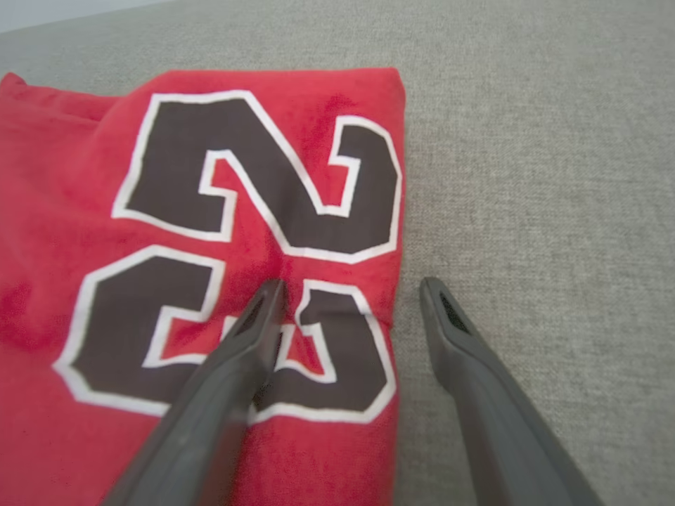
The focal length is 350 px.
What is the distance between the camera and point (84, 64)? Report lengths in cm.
22.3 cm.
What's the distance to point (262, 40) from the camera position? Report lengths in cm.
18.9 cm.
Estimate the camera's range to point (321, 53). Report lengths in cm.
16.9 cm.
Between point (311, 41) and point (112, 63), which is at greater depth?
Point (112, 63).
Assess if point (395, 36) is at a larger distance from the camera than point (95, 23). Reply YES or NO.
NO.
